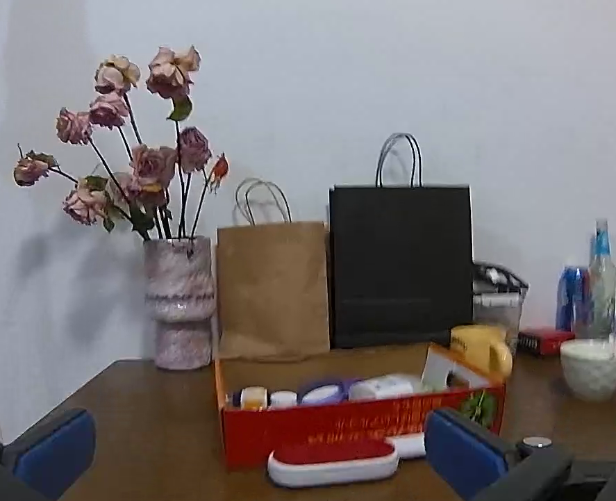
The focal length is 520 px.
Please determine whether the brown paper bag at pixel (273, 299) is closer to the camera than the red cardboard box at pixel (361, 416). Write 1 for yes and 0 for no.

0

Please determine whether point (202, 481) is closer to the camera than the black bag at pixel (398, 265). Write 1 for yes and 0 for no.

1

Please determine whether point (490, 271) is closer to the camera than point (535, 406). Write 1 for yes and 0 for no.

0

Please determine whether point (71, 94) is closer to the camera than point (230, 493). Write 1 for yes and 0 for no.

0

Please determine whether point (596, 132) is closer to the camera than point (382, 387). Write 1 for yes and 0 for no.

0

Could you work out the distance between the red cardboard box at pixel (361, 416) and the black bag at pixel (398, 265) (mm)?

423 mm

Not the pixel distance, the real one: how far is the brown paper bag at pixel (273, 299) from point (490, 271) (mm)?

416 mm

